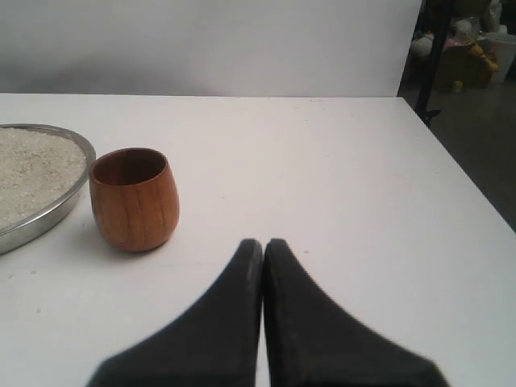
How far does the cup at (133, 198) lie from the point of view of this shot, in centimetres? 32.5
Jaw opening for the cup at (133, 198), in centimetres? 7.1
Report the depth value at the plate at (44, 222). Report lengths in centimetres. 36.4
